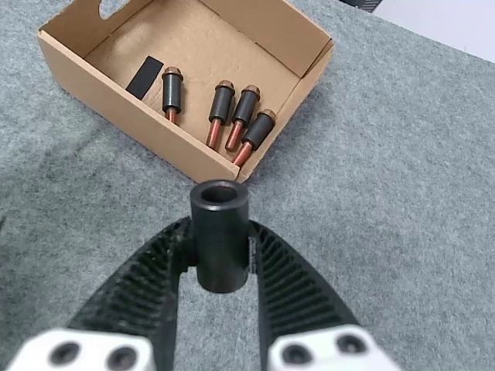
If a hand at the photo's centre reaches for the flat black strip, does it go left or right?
left
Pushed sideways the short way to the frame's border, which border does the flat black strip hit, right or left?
left
